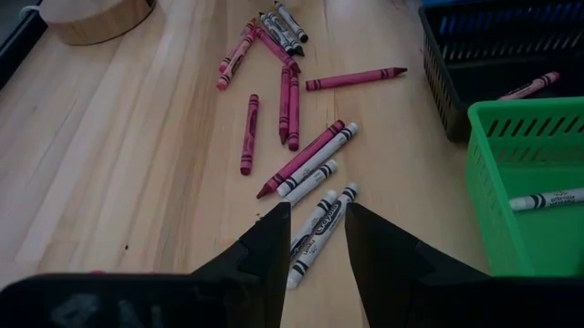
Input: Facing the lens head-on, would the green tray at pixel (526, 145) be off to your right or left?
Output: Left
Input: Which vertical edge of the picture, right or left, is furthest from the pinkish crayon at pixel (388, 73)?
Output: Left
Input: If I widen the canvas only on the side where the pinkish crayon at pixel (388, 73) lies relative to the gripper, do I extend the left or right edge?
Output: Right
